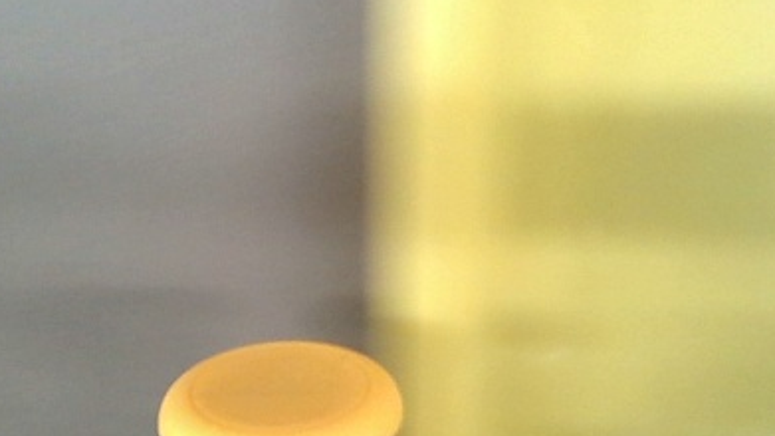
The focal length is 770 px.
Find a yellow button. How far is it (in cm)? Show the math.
Position in the image: (290, 415)
Edge pixels: (159, 415), (401, 415)
Apparent size = 401 - 159 = 242 px
True size ≈ 3.8 cm
Depth = focal length · true size / apparent size = 770 · 3.8 / 242 = 12.1 cm
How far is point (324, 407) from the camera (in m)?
0.12
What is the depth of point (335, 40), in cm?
17.0
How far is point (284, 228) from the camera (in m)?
0.19
